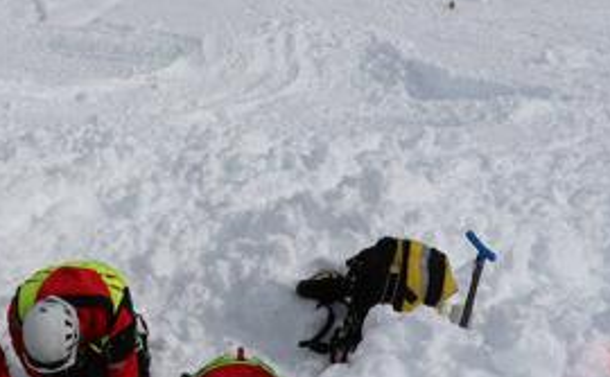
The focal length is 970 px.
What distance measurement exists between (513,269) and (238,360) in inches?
68.8

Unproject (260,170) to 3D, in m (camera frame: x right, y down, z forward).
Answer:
(-0.31, -0.13, 6.78)

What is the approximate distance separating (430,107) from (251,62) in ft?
6.18

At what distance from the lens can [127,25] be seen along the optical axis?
10.4 m

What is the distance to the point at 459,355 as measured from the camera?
14.7 ft

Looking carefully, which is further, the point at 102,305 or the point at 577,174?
the point at 577,174

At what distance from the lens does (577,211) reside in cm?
647

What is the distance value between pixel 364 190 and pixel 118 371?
215 centimetres

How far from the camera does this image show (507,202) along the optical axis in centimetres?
653

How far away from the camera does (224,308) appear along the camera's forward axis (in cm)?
584

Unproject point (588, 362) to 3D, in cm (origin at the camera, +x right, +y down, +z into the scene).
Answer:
(130, 80, 467)

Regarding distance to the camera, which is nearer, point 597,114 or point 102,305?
point 102,305

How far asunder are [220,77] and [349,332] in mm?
4246

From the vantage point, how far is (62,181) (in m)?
6.61

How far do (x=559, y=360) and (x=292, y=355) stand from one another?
5.75 feet

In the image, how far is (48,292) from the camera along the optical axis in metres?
4.92

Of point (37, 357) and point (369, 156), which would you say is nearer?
point (37, 357)

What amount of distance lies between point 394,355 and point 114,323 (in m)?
1.42

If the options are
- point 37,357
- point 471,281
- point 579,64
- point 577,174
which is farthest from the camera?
point 579,64

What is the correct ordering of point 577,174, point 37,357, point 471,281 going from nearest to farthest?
point 37,357 → point 471,281 → point 577,174

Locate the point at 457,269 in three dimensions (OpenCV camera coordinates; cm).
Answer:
(89, 48, 589)

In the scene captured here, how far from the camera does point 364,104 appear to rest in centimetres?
858

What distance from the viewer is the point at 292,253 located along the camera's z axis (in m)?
5.93
